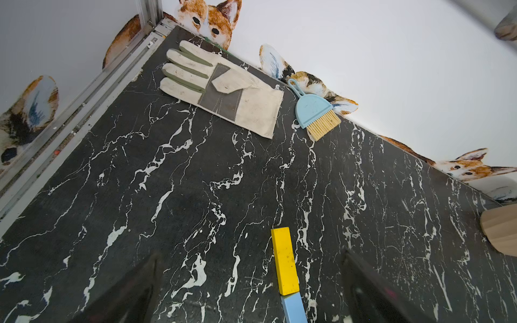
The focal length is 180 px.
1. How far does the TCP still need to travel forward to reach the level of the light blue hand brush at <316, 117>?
approximately 36.9 centimetres
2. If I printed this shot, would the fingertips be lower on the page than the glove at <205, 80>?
yes
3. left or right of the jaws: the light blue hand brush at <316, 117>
right
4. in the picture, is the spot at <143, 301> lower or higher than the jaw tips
lower
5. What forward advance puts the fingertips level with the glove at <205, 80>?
approximately 34.0 centimetres
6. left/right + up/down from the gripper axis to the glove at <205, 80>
left: 9.8 centimetres, up: 5.3 centimetres
